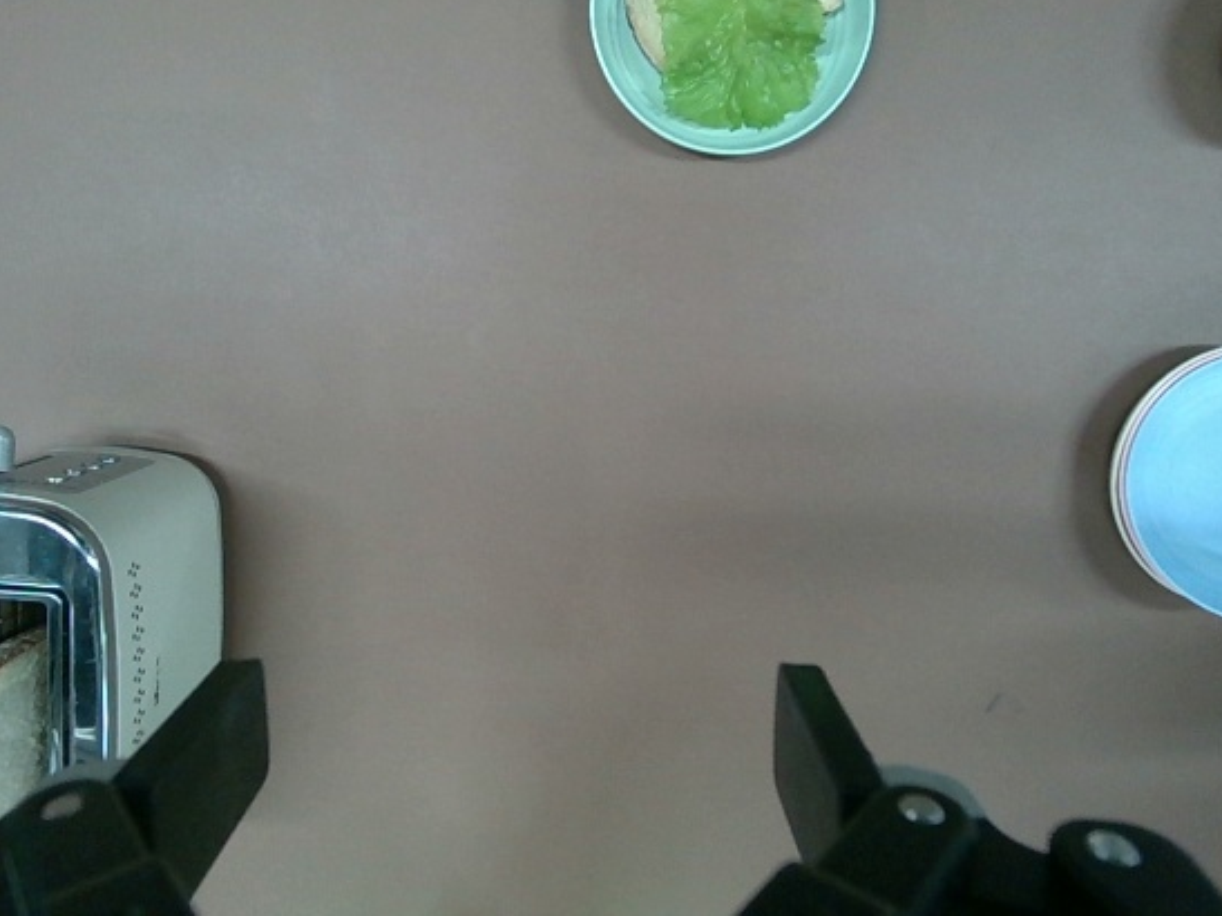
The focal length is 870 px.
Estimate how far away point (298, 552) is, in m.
0.656
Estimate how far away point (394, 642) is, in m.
0.663
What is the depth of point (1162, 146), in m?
0.634
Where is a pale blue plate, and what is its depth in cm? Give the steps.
Pixel: (1200, 445)
Opposite edges: (1197, 358), (1197, 604)
Size in the image = 604 - 358 = 246 px
Real size: about 18.2 cm
Depth = focal length * real size / size in the image = 870 * 18.2 / 246 = 64.4 cm
